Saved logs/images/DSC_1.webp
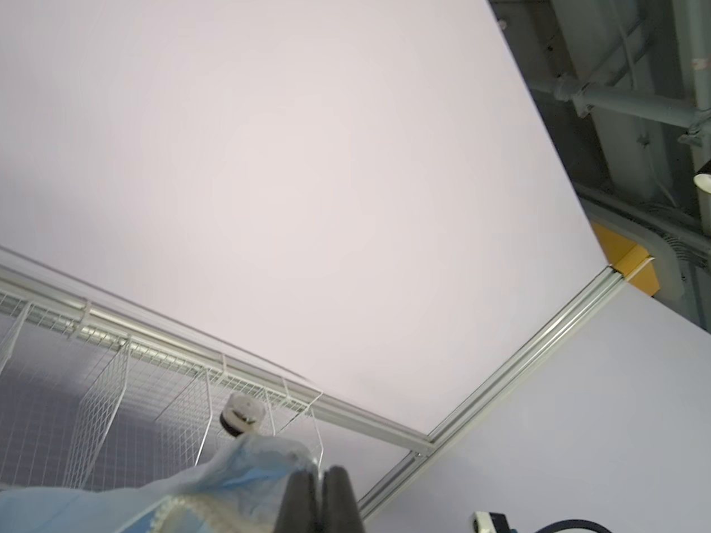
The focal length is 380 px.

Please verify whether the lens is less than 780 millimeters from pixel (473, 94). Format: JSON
{"answer": true}
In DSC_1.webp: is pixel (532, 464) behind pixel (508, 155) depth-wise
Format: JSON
{"answer": true}
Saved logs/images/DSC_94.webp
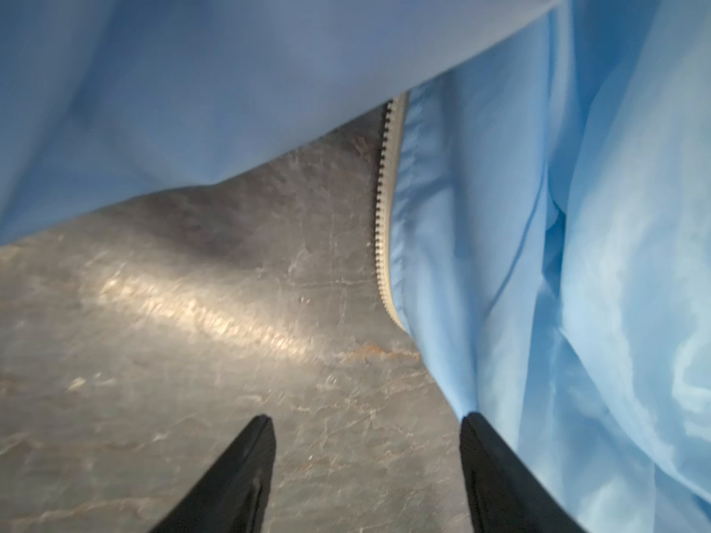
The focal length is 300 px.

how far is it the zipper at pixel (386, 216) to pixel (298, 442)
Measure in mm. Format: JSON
{"answer_mm": 142}
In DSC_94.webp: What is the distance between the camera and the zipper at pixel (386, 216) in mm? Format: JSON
{"answer_mm": 140}
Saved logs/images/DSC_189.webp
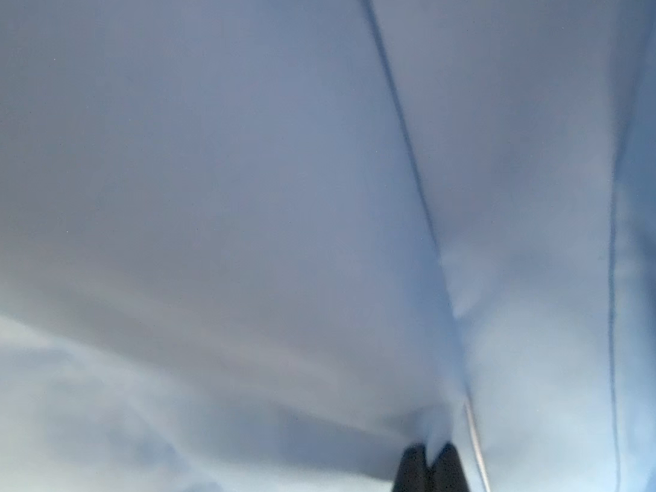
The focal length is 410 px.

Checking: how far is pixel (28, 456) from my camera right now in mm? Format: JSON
{"answer_mm": 103}
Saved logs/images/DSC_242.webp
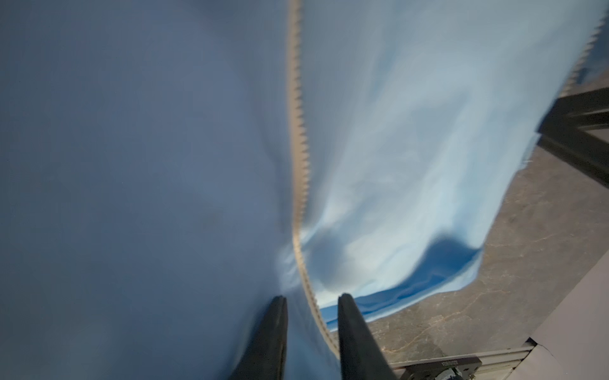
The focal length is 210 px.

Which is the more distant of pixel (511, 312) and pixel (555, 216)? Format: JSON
{"answer": "pixel (511, 312)"}
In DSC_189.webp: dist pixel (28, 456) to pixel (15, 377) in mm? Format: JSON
{"answer_mm": 17}
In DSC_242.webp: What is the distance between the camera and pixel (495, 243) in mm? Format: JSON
{"answer_mm": 272}
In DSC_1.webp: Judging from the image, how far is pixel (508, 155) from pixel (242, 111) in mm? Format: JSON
{"answer_mm": 395}
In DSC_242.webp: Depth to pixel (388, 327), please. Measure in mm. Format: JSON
{"answer_mm": 273}
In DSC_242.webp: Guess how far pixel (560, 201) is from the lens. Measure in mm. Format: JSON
{"answer_mm": 282}
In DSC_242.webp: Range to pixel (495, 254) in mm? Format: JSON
{"answer_mm": 284}
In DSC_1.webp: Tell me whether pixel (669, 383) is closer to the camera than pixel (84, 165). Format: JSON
{"answer": false}
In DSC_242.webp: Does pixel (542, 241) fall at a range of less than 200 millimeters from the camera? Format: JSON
{"answer": false}
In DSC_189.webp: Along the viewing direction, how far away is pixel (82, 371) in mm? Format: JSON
{"answer_mm": 101}
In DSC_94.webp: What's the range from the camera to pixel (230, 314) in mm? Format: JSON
{"answer_mm": 134}
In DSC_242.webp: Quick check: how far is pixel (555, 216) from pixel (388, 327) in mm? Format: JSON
{"answer_mm": 271}
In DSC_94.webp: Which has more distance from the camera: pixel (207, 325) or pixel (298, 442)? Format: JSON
{"answer": "pixel (298, 442)"}
